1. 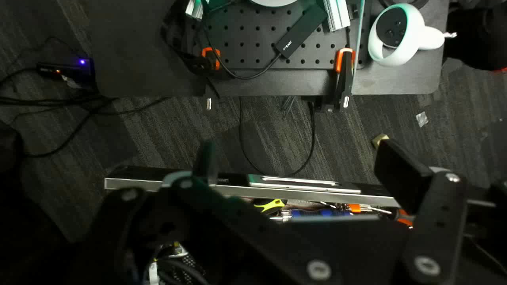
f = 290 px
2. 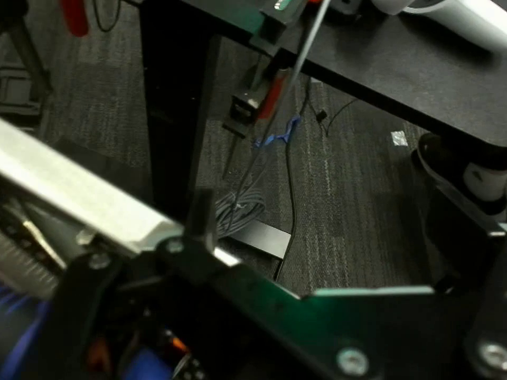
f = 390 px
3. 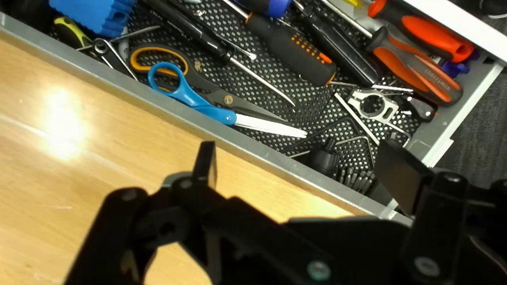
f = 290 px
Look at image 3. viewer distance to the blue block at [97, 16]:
29.5 centimetres
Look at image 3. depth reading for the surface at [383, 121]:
35.3 centimetres
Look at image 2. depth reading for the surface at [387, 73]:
34.4 centimetres
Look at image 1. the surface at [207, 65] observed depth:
47.5 centimetres
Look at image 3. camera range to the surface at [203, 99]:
33.2 centimetres
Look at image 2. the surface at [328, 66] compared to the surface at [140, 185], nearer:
The surface at [328, 66]
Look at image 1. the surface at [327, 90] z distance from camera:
53.2 centimetres
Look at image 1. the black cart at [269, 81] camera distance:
52.0 centimetres
